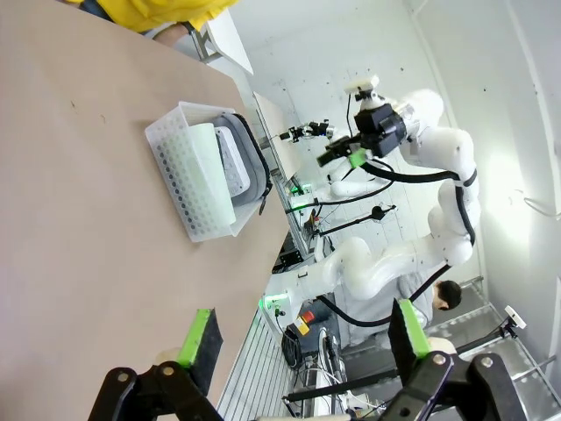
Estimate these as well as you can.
Prompt: Does pixel column 522, row 284 sit beyond the 500 cm mark from the camera?
A: No
B: Yes
Response: A

Prompt: Does pixel column 117, row 294 sit beyond the 40 cm mark from the camera?
A: Yes
B: No
Response: B

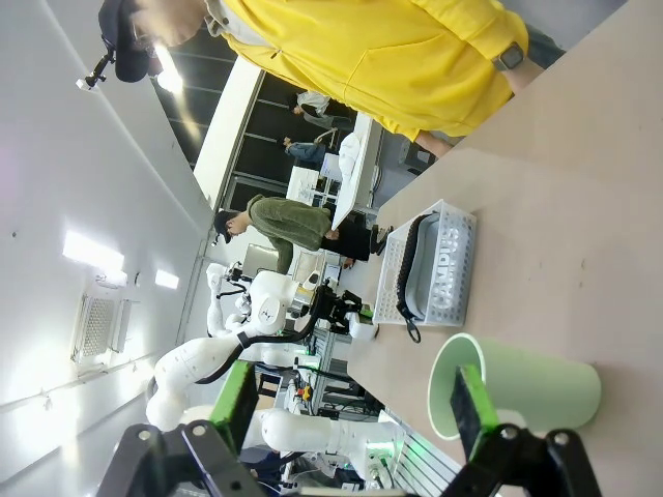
Prompt: Does the green cup at column 529, row 389 sit beyond the 53 cm mark from the camera?
A: Yes
B: No
Response: B

Prompt: Does pixel column 295, row 391 sit beyond the 100 cm mark from the camera?
A: Yes
B: No
Response: A

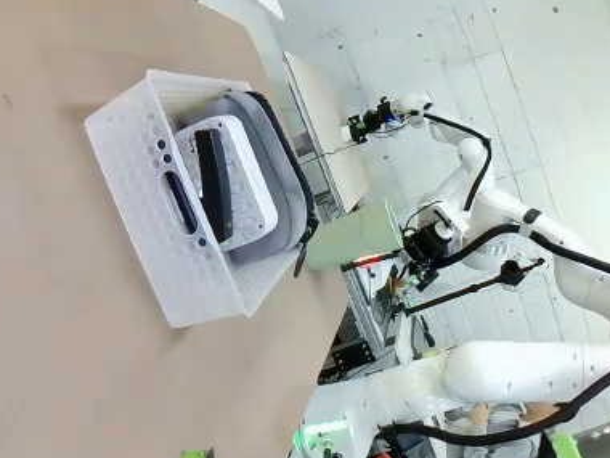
Prompt: Does the white perforated basket at column 167, row 222 sit beyond the 100 cm mark from the camera?
A: No
B: Yes
Response: A

Prompt: Does pixel column 530, row 307 sit beyond the 500 cm mark from the camera?
A: Yes
B: No
Response: B

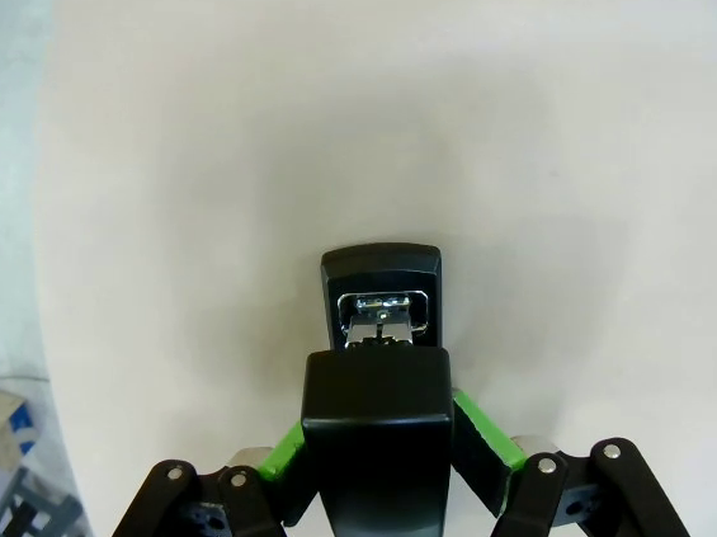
Prompt: Does the slim black stapler at column 380, row 367 sit beyond the 8.3 cm mark from the camera?
A: No
B: Yes
Response: B

Prompt: Does pixel column 218, row 149 sit beyond the 20 cm mark from the camera?
A: No
B: Yes
Response: A

